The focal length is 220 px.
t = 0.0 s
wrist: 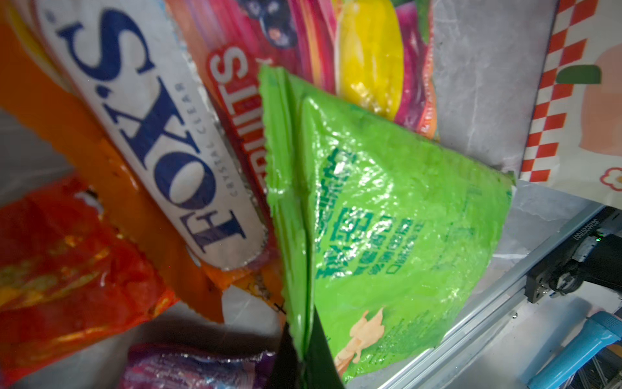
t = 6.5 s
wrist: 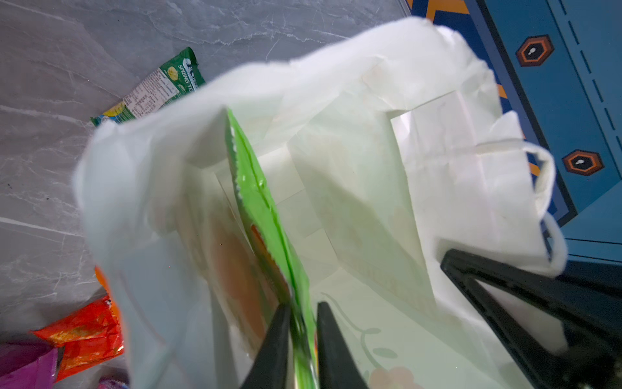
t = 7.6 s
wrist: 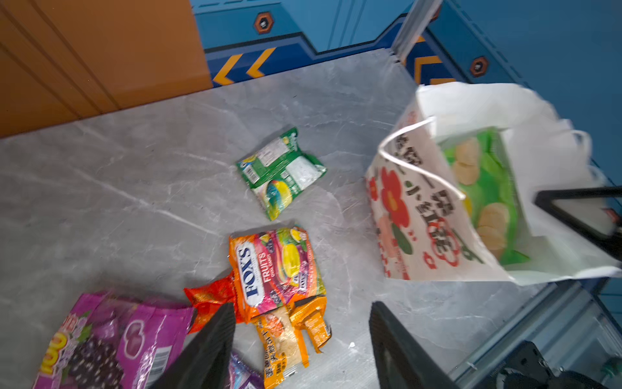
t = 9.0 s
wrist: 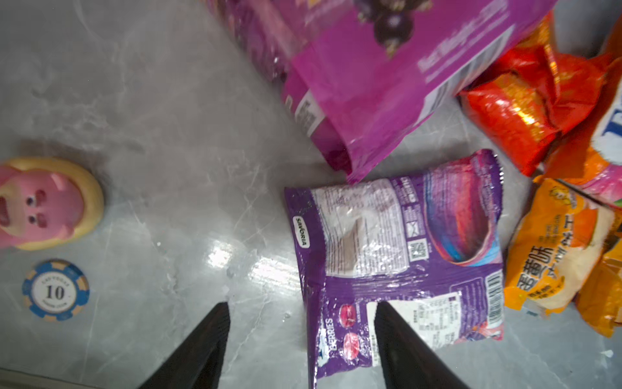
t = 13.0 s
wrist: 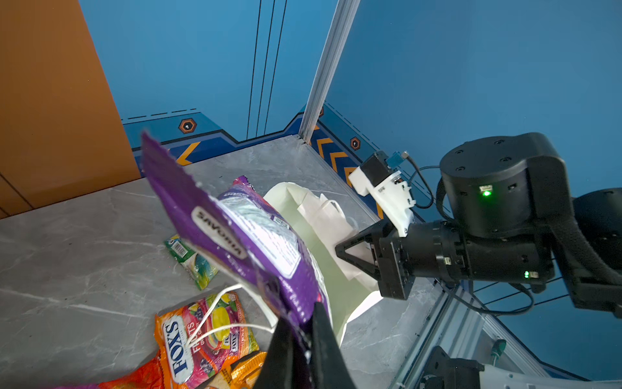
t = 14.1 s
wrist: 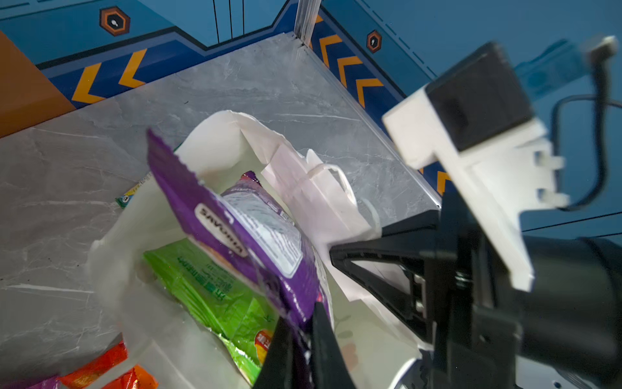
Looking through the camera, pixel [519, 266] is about 0.090 meters away.
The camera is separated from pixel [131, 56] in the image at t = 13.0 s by 0.415 meters.
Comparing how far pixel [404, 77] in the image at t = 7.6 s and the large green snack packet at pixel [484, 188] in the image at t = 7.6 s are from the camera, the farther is pixel [404, 77] in the image at t = 7.6 s.
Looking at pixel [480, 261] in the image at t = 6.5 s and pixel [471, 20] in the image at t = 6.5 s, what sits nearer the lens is pixel [480, 261] in the image at t = 6.5 s.
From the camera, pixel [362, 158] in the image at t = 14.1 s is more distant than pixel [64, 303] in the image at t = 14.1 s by 0.220 meters.
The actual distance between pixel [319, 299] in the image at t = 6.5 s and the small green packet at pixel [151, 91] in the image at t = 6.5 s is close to 0.311 meters.
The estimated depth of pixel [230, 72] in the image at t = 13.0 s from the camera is 0.564 meters.
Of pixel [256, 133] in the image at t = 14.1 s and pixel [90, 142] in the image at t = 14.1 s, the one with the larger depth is pixel [90, 142] in the image at t = 14.1 s.
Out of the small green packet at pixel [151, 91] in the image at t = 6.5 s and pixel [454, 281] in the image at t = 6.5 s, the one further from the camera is the small green packet at pixel [151, 91] in the image at t = 6.5 s.
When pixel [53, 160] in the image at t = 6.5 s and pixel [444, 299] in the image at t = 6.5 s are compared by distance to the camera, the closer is pixel [444, 299] in the image at t = 6.5 s.
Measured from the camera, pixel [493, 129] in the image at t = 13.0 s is 0.493 meters away.
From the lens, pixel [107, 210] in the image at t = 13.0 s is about 0.500 meters away.
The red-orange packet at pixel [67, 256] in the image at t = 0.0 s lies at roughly 0.081 meters from the camera.
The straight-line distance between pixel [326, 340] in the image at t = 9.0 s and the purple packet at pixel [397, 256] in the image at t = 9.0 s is 0.072 meters.
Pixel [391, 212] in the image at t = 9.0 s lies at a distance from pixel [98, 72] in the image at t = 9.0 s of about 0.204 meters.
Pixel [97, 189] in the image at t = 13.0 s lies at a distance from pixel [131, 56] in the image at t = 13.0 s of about 0.322 meters.
